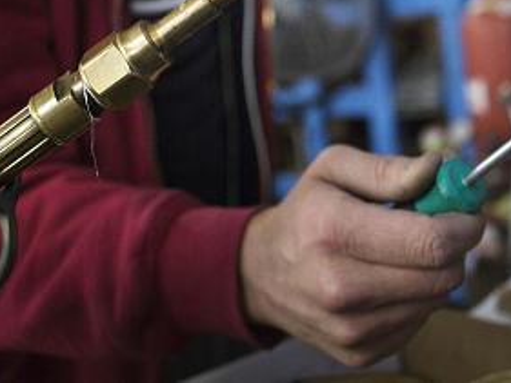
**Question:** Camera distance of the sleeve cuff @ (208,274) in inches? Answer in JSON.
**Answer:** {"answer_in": 27.8}

